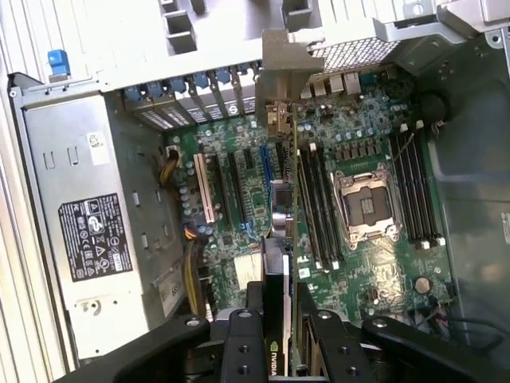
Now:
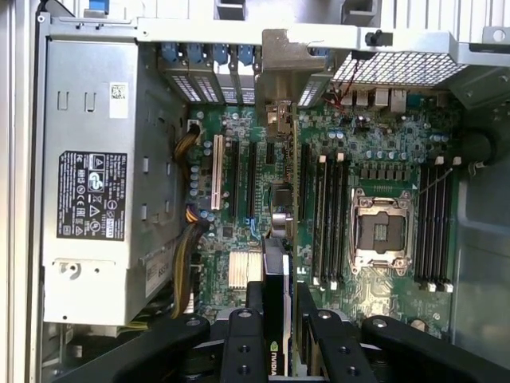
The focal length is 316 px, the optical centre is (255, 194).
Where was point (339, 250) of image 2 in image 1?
[333, 231]
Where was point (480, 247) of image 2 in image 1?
[459, 198]
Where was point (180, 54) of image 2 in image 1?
[143, 93]
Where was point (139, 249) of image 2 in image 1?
[149, 274]
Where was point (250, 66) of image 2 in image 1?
[208, 88]
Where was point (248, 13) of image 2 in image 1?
[196, 39]
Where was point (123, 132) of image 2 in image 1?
[109, 174]
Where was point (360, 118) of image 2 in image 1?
[322, 107]
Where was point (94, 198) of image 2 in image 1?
[97, 239]
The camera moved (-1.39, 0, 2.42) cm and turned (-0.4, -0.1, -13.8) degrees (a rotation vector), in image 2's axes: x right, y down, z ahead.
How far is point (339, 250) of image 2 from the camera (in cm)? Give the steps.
Same point in image 1: (333, 231)
Lens distortion: small
Corrected for the turn = (333, 231) rotated by (0.4, 0.1, 13.8) degrees = (323, 246)
Shift in x = 323 − 339 = -16 px
Pixels from centre = 323 − 255 = 68 px
Depth = (focal length × move right − pixels from centre × move ahead) ÷ shift = (316 × (-1.39) − 68 × 2.42) ÷ (-16) = (-439.24 − 164.56) ÷ (-16) = -603.8 ÷ (-16) = 37.7 cm
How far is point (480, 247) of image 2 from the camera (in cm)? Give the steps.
Same point in image 1: (459, 198)
Lens distortion: small
Corrected for the turn = (459, 198) rotated by (0.4, 0.1, 13.8) degrees = (453, 244)
Shift in x = 453 − 480 = -27 px
Pixels from centre = 453 − 255 = 198 px
Depth = (focal length × move right − pixels from centre × move ahead) ÷ shift = (316 × (-1.39) − 198 × 2.42) ÷ (-27) = (-439.24 − 479.16) ÷ (-27) = -918.4 ÷ (-27) = 34.0 cm
